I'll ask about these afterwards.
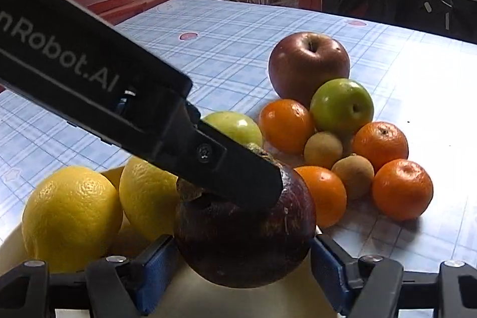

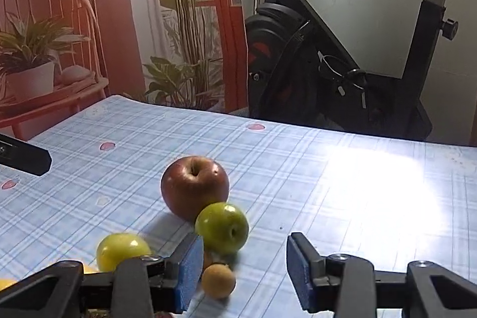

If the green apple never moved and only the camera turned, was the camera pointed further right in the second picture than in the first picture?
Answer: yes
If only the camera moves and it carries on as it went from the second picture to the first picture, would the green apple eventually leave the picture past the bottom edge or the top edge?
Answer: the top edge
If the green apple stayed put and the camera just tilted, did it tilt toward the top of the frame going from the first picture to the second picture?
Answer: yes
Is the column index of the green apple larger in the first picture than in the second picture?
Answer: yes
